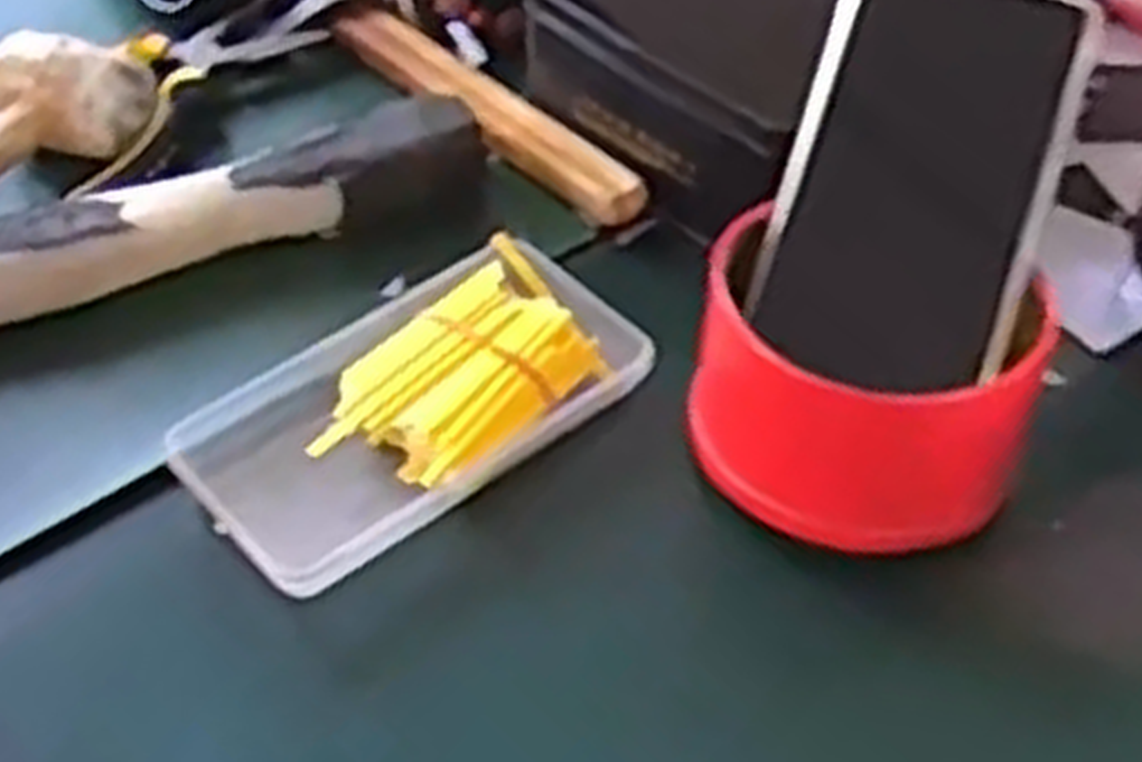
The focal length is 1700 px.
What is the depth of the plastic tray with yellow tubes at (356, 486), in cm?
56.5
